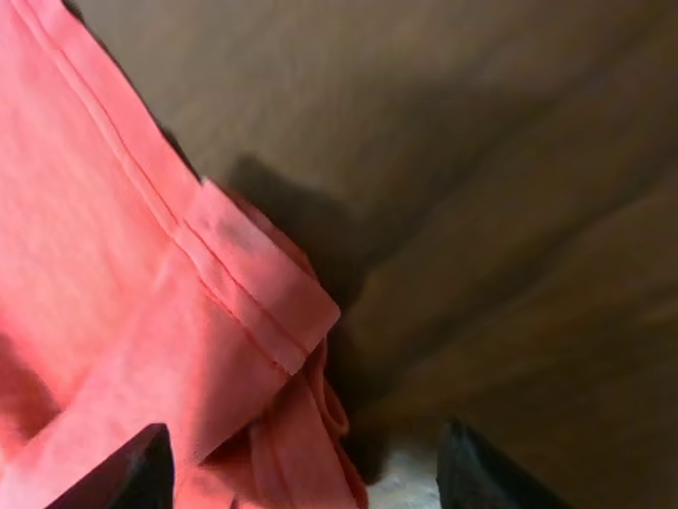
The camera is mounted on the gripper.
> Under 30 cm from my fingertips to the T-shirt at 62,302?
yes
